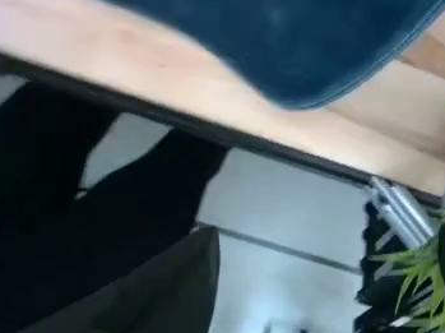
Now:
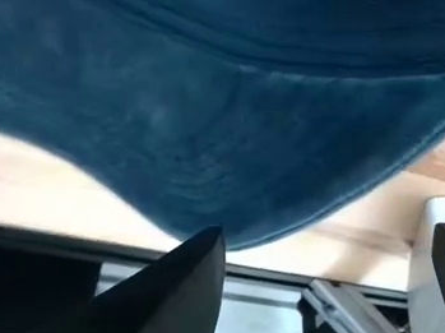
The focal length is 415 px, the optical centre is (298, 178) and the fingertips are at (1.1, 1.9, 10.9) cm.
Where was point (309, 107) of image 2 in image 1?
[367, 2]
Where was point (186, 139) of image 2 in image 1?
[294, 38]
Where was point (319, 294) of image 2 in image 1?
[377, 191]
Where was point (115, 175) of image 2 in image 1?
[242, 61]
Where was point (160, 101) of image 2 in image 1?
[276, 5]
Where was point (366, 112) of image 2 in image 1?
[395, 4]
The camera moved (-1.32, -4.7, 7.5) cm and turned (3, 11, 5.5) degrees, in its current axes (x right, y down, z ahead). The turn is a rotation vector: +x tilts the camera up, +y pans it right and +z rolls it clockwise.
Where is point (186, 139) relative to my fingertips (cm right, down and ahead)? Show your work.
Match in image 1: (294, 38)
Lens distortion: small
Corrected for the turn = (294, 38) rotated by (-3, -11, -5.5) degrees = (201, 64)
Shift in y = 64 - 139 = -75 px
Pixels from centre = 64 - 178 = -114 px
Depth = (focal length * move down - pixels from centre * move ahead) / shift = (415 * (-4.7) - (-114) * 7.5) / (-75) = (-1950.5 - (-855)) / (-75) = -1095.5 / (-75) = 14.6 cm
Right of the camera = (x - centre x) * depth / focal length = (186 - 298) * 14.6 / 415 = -3.9 cm
Down from the camera = (y - centre y) * depth / focal length = (139 - 178) * 14.6 / 415 = -1.4 cm
Offset = (right, down, depth) - fingertips = (-3.9, -1.4, 14.6) - (1.1, 1.9, 10.9) = (-5.0, -3.3, 3.7) cm
Between the fingers? no
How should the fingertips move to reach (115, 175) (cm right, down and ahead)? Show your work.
Match in image 1: (242, 61)
Lens distortion: small
Corrected for the turn = (242, 61) rotated by (-3, -11, -5.5) degrees = (149, 89)
Shift in y = 89 - 175 = -86 px
Pixels from centre = 89 - 178 = -89 px
Depth = (focal length * move down - pixels from centre * move ahead) / shift = (415 * (-4.7) - (-89) * 7.5) / (-86) = (-1950.5 - (-667.5)) / (-86) = -1283 / (-86) = 14.9 cm
Right of the camera = (x - centre x) * depth / focal length = (115 - 298) * 14.9 / 415 = -6.6 cm
Down from the camera = (y - centre y) * depth / focal length = (175 - 178) * 14.9 / 415 = -0.1 cm
Offset = (right, down, depth) - fingertips = (-6.6, -0.1, 14.9) - (1.1, 1.9, 10.9) = (-7.7, -2.0, 4.0) cm
Between the fingers? no
